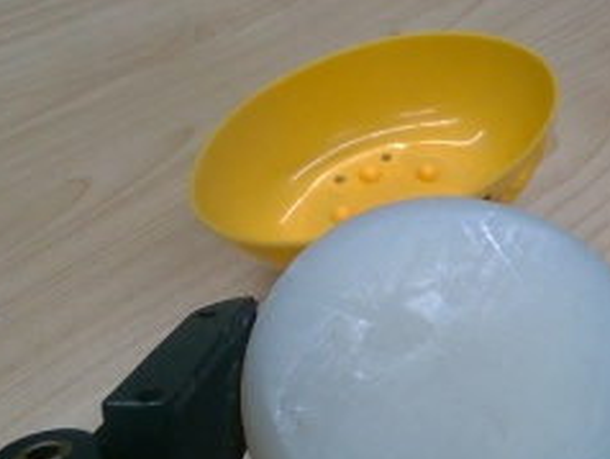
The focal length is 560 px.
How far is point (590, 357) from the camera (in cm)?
7.8
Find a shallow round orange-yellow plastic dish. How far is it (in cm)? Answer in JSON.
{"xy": [411, 116], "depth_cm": 20.9}
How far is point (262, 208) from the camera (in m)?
0.19
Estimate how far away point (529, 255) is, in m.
0.08
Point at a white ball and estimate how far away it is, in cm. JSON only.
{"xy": [454, 373], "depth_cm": 7.6}
